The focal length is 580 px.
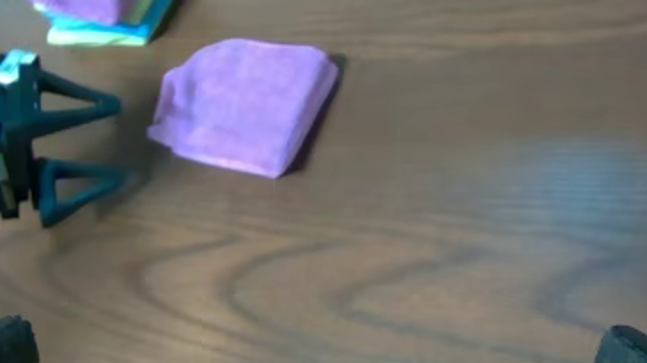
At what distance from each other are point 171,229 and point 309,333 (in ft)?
0.562

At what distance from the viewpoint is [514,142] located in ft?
1.401

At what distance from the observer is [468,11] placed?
0.510m

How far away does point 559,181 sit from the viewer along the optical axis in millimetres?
399

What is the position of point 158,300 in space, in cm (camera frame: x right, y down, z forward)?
(-13.5, 9.7, 47.3)

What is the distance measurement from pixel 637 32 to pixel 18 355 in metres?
0.472

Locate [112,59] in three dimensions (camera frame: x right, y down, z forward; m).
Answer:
(-0.255, -0.148, 0.684)

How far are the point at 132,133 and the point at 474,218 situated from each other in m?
0.368

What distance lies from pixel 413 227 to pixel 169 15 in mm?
436

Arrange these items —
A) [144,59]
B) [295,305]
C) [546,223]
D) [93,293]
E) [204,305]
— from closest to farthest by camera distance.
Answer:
[546,223]
[295,305]
[204,305]
[93,293]
[144,59]

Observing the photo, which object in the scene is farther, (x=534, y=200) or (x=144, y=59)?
(x=144, y=59)

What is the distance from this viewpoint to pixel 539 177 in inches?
15.99

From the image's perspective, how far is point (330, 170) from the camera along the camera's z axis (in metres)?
0.477

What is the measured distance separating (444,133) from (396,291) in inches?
5.23

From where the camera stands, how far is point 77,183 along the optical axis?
1.744 feet

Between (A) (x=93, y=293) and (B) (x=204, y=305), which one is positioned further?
(A) (x=93, y=293)

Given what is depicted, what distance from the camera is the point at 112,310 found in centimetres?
48.5

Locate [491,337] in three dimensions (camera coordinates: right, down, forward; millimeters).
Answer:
(105, 97, 364)

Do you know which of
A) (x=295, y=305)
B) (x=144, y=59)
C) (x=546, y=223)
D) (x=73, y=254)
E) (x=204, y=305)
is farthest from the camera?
(x=144, y=59)

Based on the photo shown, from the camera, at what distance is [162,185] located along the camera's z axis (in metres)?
0.541

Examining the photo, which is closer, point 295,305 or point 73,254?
point 295,305

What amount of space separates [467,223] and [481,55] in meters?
0.156

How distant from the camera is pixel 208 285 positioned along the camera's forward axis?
0.463 m
